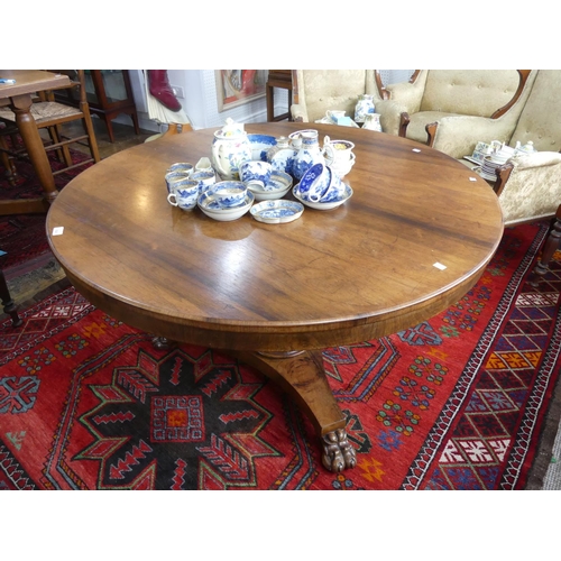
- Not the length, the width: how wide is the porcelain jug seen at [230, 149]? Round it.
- 0.1 metres
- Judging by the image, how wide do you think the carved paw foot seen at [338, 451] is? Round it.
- 0.1 metres
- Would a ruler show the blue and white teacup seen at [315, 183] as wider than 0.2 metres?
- no
